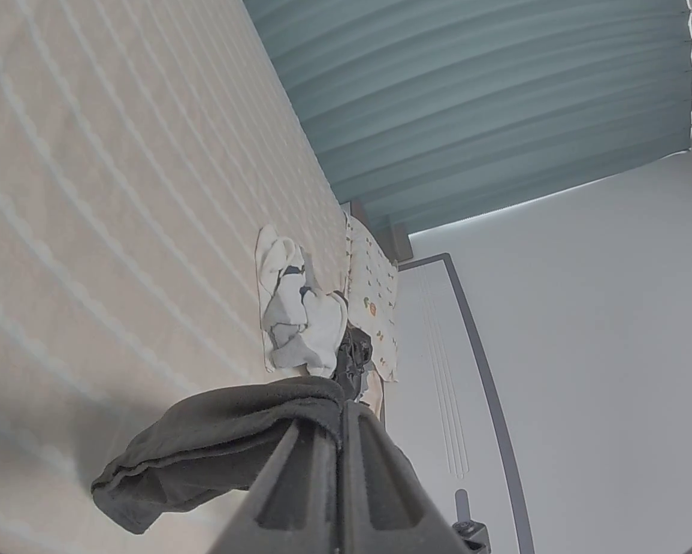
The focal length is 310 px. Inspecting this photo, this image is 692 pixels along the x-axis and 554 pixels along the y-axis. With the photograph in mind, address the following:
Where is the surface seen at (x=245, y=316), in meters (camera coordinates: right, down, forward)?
(-0.185, 0.075, 0.559)

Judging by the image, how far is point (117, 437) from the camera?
10.35 inches

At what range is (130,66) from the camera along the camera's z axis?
0.366m

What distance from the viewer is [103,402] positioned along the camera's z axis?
26.1cm

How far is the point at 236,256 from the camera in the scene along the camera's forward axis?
1.899ft

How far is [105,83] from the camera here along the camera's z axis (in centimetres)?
31.9

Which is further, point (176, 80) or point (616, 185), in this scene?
point (616, 185)

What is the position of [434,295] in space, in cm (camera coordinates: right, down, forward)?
(44.1, 9.4, 152.4)

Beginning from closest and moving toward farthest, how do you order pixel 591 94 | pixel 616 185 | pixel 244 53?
pixel 244 53
pixel 591 94
pixel 616 185

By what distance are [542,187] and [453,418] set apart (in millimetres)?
1548

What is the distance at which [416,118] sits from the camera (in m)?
1.521

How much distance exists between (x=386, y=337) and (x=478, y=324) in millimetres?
441

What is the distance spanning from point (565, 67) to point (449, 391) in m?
1.745

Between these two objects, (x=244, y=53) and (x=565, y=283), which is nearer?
(x=244, y=53)

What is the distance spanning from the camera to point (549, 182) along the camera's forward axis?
172.7 centimetres

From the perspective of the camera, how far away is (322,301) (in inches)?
29.10

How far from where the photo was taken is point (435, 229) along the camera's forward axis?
195.9cm

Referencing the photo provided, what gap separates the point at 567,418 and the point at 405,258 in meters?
1.176

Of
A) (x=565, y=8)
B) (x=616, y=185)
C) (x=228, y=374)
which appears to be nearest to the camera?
(x=228, y=374)

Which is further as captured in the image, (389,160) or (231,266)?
(389,160)

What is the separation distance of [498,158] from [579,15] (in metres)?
0.941

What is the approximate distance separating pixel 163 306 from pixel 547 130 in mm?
2015

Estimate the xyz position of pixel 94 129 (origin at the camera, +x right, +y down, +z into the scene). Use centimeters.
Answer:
(-32.5, -18.4, 30.1)
